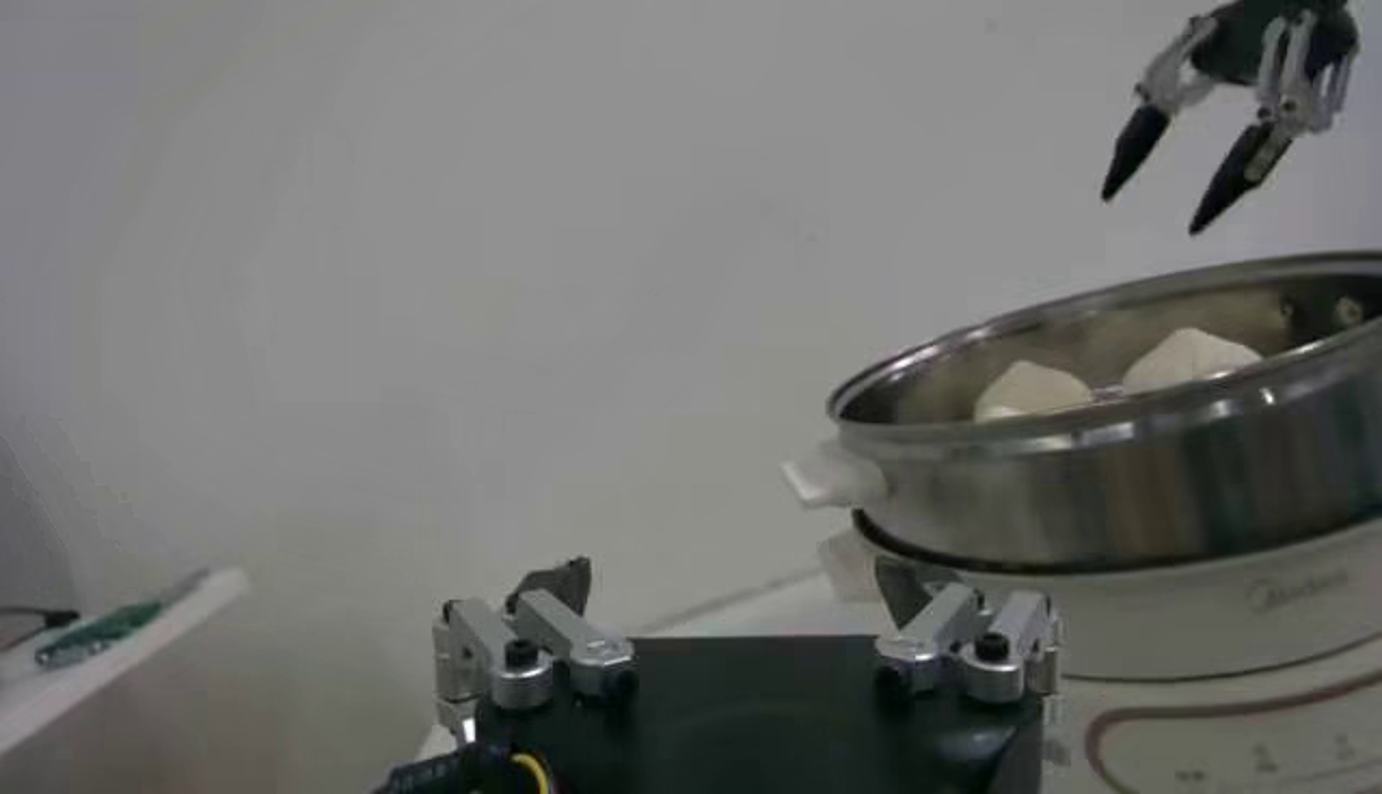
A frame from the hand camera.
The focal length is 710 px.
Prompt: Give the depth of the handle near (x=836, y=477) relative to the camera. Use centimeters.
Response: 38.7 centimeters.

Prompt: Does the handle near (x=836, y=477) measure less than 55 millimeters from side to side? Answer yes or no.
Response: Yes.

